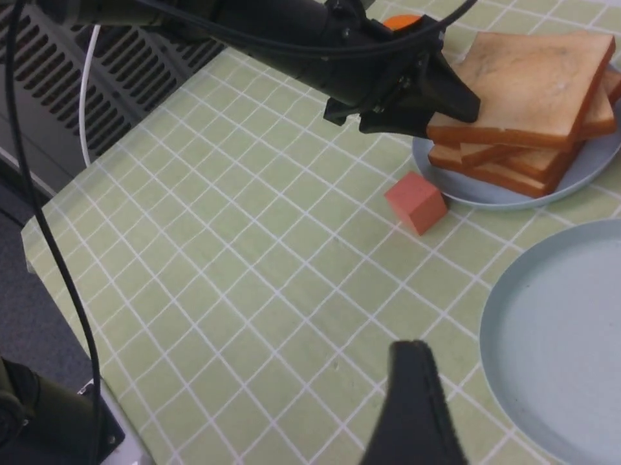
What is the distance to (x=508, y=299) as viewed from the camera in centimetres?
44.6

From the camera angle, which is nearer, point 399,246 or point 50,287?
point 399,246

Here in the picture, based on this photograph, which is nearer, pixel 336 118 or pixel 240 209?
pixel 336 118

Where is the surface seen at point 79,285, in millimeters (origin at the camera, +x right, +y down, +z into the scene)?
(-272, 62, 692)

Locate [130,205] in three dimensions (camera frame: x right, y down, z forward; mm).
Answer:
(-226, -34, 740)

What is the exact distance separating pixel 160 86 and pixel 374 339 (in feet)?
2.337

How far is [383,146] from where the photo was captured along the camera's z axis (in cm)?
60.4

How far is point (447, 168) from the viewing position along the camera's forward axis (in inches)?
21.33

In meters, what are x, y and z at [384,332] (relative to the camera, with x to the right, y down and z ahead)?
(0.061, 0.083, 0.481)

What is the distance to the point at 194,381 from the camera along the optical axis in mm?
538

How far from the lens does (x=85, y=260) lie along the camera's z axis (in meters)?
0.714

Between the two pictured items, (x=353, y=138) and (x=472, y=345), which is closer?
(x=472, y=345)

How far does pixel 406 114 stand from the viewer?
48.5cm

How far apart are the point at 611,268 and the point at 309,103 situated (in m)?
0.394

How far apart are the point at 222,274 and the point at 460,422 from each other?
0.938 feet

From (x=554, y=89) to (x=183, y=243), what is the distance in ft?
1.324

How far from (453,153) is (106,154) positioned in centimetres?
51.7

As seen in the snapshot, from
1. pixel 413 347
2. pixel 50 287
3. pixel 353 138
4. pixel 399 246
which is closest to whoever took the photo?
pixel 413 347

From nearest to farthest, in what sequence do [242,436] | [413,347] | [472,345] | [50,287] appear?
[413,347]
[472,345]
[242,436]
[50,287]

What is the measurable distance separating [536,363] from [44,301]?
5.926ft

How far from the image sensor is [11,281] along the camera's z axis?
204.4cm

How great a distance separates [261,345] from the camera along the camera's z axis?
1.731 ft

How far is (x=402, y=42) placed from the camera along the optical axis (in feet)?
1.325
